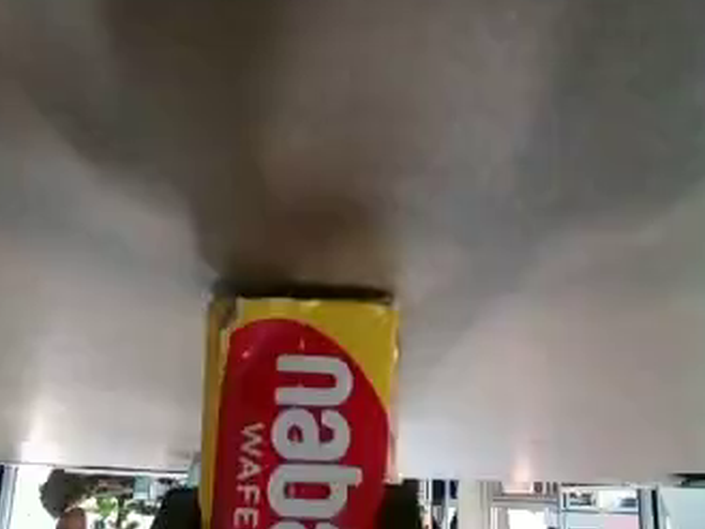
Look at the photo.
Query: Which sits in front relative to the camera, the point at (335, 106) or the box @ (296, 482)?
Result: The point at (335, 106)
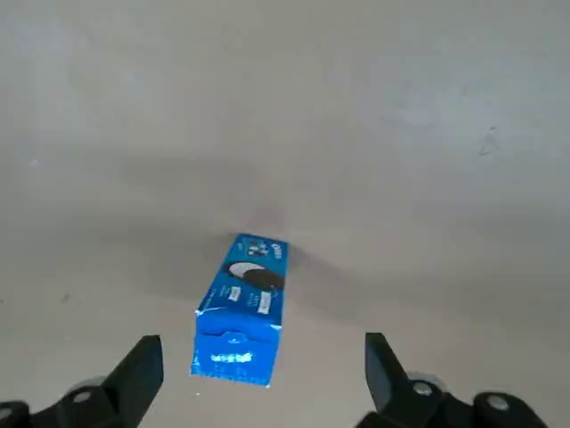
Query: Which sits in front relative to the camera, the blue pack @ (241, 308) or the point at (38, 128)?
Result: The blue pack @ (241, 308)
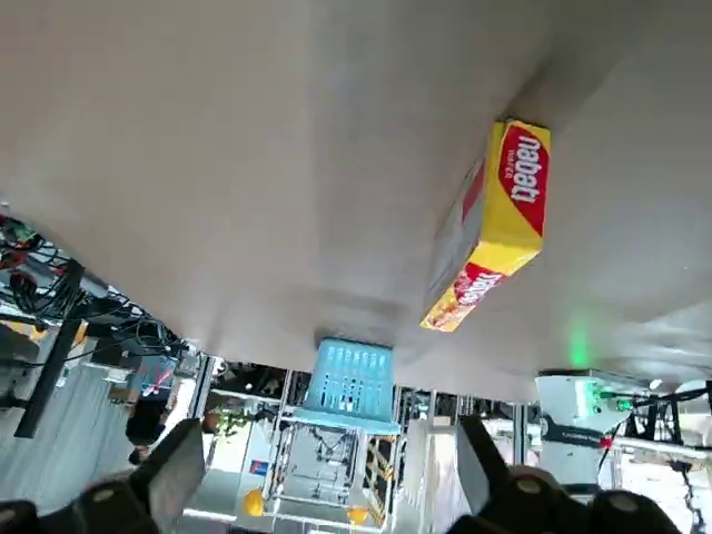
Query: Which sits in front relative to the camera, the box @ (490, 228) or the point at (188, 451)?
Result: The point at (188, 451)
